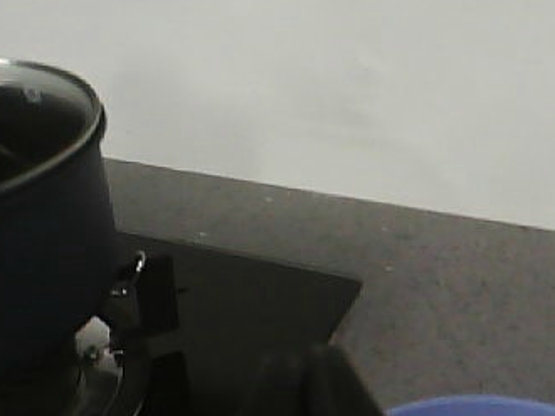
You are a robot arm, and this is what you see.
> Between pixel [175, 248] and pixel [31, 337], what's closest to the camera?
pixel [31, 337]
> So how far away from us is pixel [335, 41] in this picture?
548 millimetres
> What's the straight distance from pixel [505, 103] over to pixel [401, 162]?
87 millimetres
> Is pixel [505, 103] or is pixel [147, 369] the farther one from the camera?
pixel [505, 103]
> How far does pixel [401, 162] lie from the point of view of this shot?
576 millimetres
